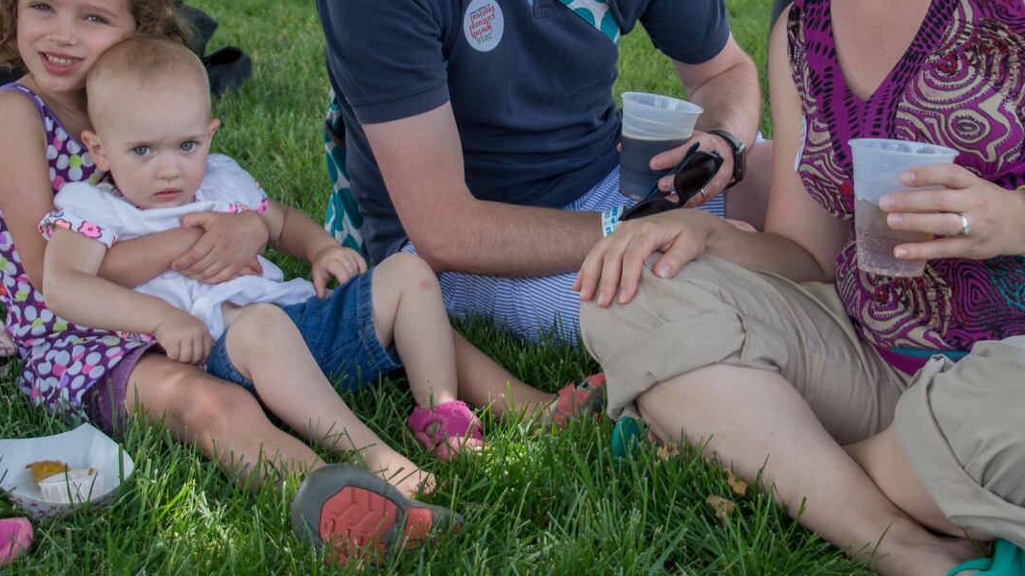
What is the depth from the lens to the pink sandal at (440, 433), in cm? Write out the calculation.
Edges: (408, 426), (482, 426)
True size across the line of sight ≈ 13.8 cm
Apparent size = 482 - 408 = 74 px
Focal length ≈ 1270 px
Distance from the camera = focal length · true size / apparent size = 1270 · 13.8 / 74 = 236.8 cm
